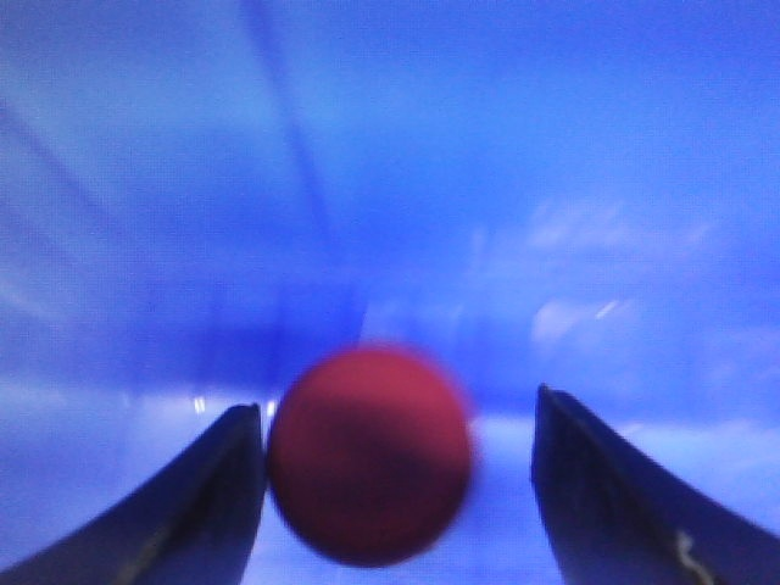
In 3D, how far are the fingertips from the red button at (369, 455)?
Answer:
~1.0 centimeters
